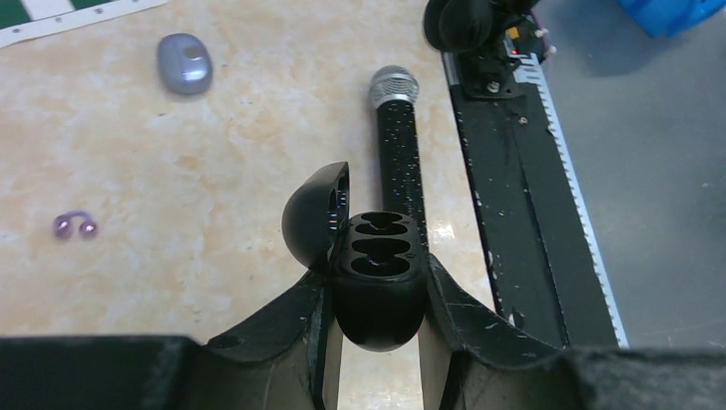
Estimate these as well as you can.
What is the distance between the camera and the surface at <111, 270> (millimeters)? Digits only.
353

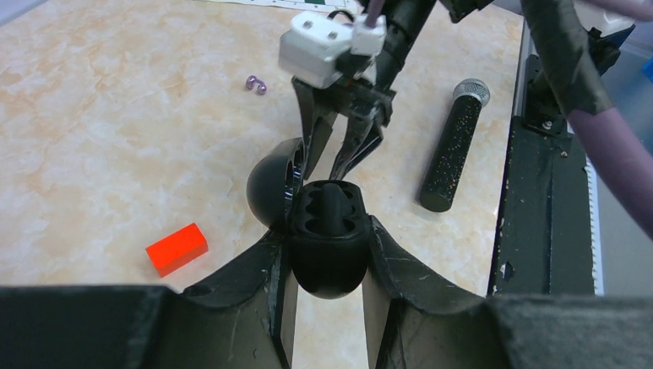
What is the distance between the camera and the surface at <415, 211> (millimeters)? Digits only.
441

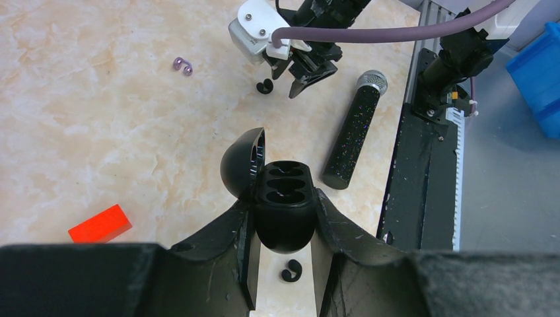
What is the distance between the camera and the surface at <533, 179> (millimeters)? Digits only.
537

